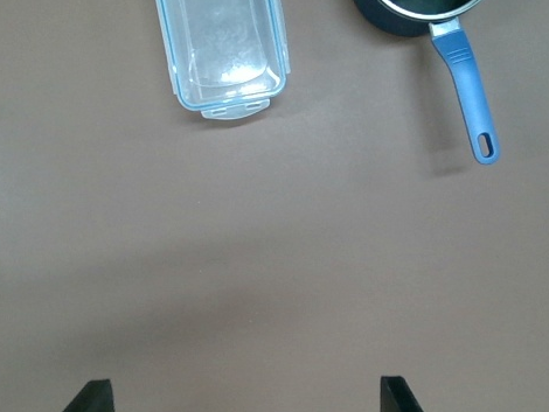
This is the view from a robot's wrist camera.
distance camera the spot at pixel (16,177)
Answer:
60.5 centimetres
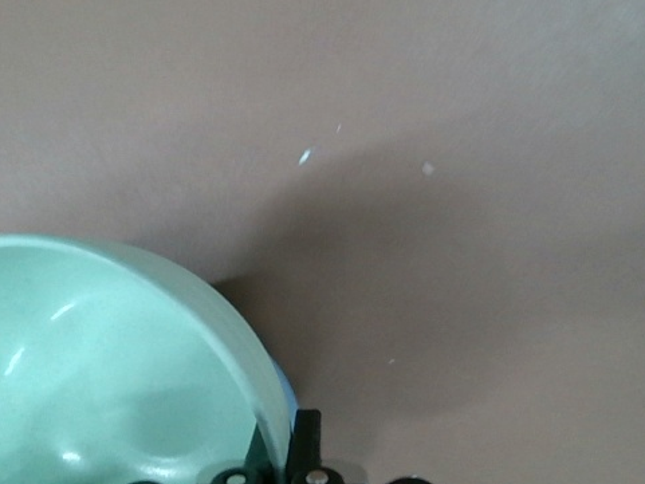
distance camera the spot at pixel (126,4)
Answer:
24.7 centimetres
